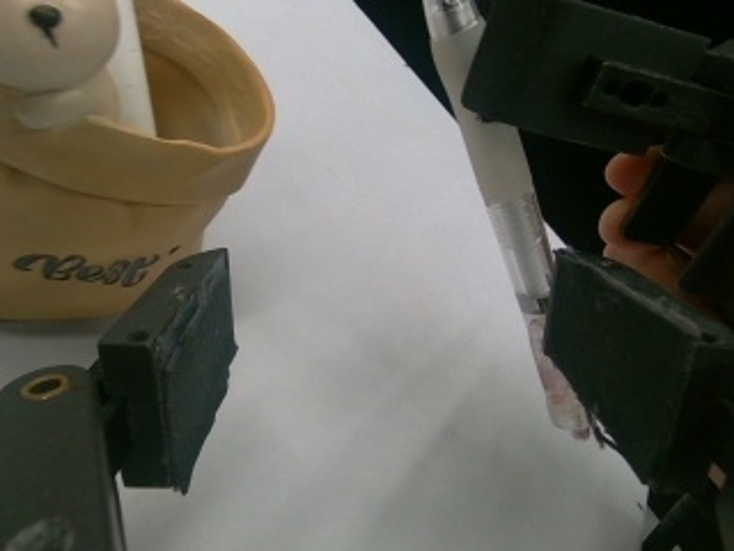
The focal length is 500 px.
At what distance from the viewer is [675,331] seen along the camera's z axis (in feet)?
0.238

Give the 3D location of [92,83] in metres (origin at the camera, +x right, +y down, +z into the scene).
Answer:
(-0.051, -0.036, 0.090)

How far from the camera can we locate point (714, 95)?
3.65 inches

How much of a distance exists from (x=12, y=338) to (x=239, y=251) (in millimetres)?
92

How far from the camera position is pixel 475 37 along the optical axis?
9.6 cm

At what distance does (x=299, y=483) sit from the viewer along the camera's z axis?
0.534 feet

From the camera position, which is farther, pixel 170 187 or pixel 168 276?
pixel 170 187

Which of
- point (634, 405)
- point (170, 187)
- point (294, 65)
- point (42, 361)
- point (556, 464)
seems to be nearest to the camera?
point (634, 405)

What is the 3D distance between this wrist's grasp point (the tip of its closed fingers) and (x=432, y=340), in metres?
0.147

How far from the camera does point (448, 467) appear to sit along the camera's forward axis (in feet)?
0.687

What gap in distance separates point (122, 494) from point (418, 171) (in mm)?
294

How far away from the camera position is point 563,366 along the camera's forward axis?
99 millimetres

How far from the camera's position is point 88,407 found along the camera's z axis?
60 mm

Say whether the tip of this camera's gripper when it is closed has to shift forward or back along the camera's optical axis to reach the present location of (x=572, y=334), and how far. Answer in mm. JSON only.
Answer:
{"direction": "back", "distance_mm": 18}

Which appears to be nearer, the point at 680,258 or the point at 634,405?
the point at 634,405

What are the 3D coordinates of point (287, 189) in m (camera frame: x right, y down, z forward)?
(-0.041, -0.044, 0.254)

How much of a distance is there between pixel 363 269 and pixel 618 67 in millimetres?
175

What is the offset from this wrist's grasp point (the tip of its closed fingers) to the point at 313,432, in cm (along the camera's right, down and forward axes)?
(-2.3, 5.0, 6.5)

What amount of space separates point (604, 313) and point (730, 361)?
1.9 centimetres

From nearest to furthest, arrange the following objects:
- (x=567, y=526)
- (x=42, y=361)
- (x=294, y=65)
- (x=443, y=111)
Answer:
(x=42, y=361) → (x=567, y=526) → (x=294, y=65) → (x=443, y=111)

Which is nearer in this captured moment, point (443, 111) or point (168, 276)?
point (168, 276)

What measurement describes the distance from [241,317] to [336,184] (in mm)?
124

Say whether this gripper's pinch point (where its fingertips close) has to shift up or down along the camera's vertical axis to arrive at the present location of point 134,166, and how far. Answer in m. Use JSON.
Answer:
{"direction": "up", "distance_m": 0.030}

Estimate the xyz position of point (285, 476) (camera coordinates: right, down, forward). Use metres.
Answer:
(-0.027, 0.066, 0.161)

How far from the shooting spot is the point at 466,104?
99 mm

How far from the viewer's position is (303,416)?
0.179 meters

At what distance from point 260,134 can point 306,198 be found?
0.133 m
